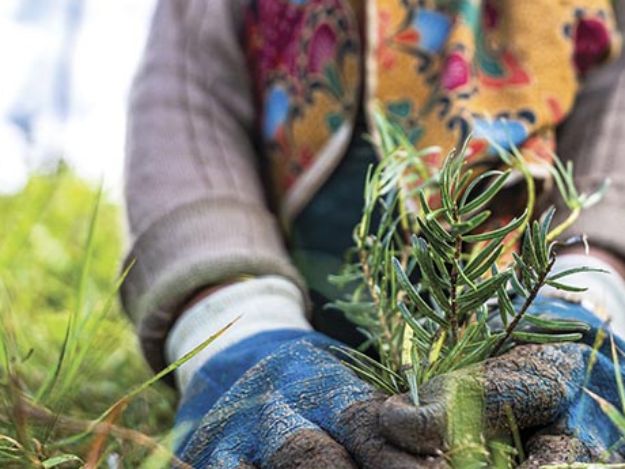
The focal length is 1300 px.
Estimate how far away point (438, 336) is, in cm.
67.7
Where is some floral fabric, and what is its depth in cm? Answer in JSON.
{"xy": [409, 21], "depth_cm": 97.9}
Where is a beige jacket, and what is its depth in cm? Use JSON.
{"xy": [219, 124], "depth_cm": 103.1}
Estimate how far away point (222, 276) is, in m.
0.927
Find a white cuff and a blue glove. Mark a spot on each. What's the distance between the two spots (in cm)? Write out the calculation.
White cuff: at (237, 310), depth ≈ 89.7 cm
Blue glove: at (307, 441), depth ≈ 66.8 cm
Difference in the image plane ≈ 8.6 cm
Depth difference = 89.7 - 66.8 = 22.9 cm
Straight-line distance = √(difference in the image plane² + depth difference²) = √(8.6² + 22.9²) = 24.5 cm
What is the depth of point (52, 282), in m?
1.366
